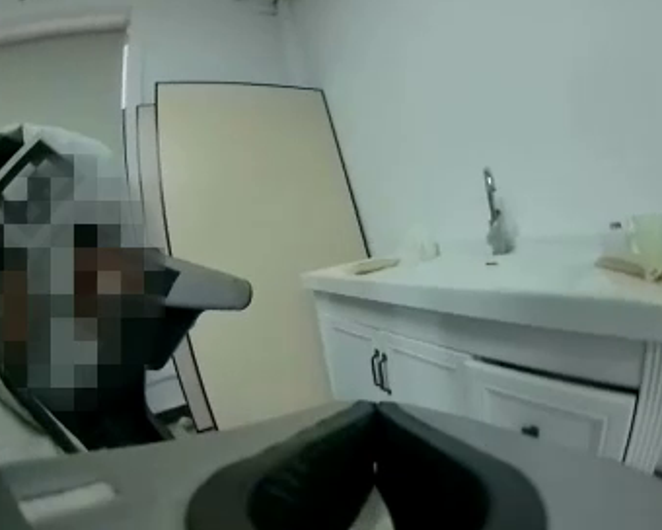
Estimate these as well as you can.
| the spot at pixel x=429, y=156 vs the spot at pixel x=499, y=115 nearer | The spot at pixel x=499, y=115 |
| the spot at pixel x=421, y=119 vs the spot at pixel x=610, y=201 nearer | The spot at pixel x=610, y=201 |
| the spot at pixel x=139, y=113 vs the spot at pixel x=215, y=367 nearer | The spot at pixel x=215, y=367 |
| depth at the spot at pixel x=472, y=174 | 885mm |
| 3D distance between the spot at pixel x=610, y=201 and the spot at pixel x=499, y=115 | 418mm |
